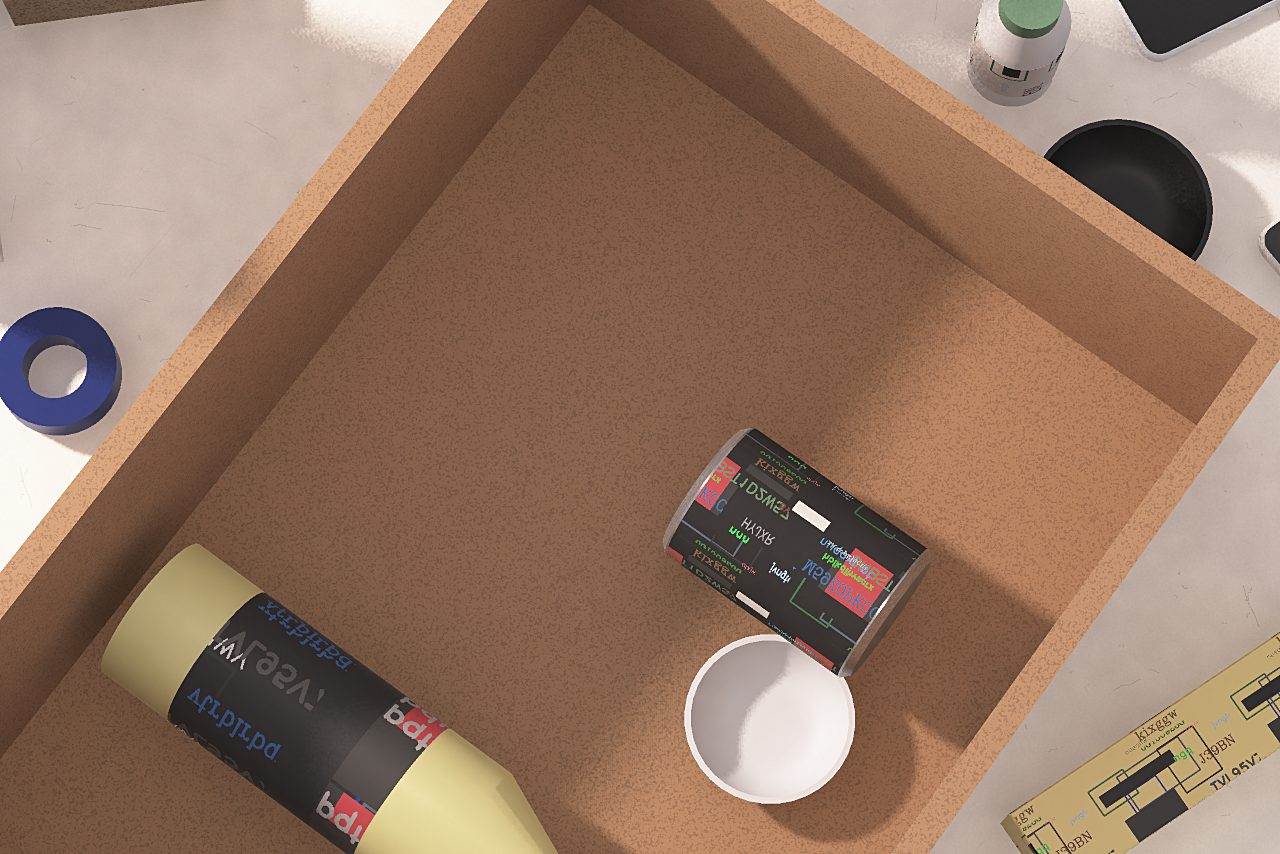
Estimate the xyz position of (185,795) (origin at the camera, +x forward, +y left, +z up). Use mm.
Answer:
(1639, 219, -178)

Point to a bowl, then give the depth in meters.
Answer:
(768, 720), 1.645 meters

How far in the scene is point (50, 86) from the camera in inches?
67.92

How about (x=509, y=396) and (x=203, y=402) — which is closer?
(x=203, y=402)

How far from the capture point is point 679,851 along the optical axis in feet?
5.360

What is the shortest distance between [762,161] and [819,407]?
5.14 inches

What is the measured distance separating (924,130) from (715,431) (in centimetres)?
20.2

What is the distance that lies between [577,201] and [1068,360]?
258mm

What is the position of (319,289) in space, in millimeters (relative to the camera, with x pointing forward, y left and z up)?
(1617, 152, 65)

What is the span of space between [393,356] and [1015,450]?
12.27 inches

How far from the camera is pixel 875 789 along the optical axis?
1641 millimetres

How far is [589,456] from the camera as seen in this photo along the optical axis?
167.9 centimetres

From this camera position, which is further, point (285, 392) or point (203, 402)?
point (285, 392)

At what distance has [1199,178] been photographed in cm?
169.3

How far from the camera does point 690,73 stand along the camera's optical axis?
5.656ft

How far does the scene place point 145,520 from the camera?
160.1 cm

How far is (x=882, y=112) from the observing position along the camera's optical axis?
158.6 cm
